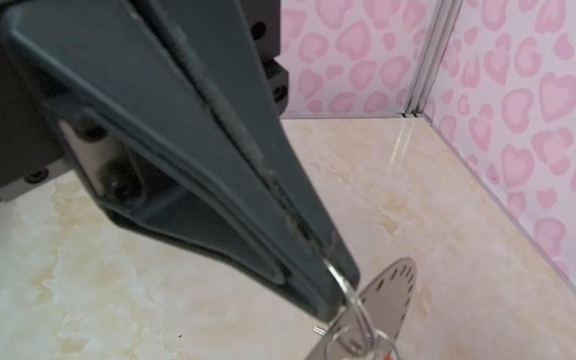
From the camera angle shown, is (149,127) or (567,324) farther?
(567,324)

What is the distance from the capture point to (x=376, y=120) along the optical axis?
789mm

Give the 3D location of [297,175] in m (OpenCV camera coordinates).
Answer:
(0.003, -0.001, 0.090)

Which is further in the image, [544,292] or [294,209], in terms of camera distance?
[544,292]

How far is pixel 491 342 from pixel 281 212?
1.528 ft

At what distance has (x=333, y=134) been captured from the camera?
0.731 m

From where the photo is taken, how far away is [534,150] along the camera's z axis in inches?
23.55

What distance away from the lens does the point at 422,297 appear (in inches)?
19.03

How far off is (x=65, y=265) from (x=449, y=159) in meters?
0.587

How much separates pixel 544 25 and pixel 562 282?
0.369 metres

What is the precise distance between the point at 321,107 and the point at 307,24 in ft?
0.547

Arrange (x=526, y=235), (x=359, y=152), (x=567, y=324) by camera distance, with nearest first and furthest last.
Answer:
1. (x=567, y=324)
2. (x=526, y=235)
3. (x=359, y=152)

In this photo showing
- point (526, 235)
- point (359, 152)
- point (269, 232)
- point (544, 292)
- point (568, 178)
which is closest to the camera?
point (269, 232)

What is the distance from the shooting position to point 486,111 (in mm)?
692

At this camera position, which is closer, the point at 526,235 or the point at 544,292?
the point at 544,292

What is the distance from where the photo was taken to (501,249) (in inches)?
22.11

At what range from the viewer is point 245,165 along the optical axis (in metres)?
0.088

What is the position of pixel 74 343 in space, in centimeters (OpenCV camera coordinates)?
(-18.2, 13.5, 41.8)

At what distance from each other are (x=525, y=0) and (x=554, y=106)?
176 mm

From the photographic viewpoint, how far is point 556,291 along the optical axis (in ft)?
1.676

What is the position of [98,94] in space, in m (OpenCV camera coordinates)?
(-0.034, -0.015, 0.086)

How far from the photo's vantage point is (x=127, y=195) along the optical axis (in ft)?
0.407

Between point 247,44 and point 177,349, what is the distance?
377 millimetres
